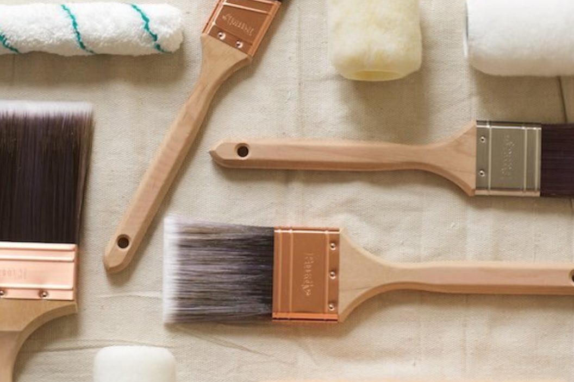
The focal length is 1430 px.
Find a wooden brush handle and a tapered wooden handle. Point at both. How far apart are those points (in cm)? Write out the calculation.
Wooden brush handle: at (355, 155), depth ≈ 99.4 cm
Tapered wooden handle: at (460, 278), depth ≈ 98.6 cm
Difference across the image ≈ 11.2 cm
Depth difference = 99.4 - 98.6 = 0.8 cm
Straight-line distance = √(difference across the image² + depth difference²) = √(11.2² + 0.8²) = 11.2 cm
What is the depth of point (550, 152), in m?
0.99
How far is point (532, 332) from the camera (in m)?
0.99
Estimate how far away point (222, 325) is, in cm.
99.2
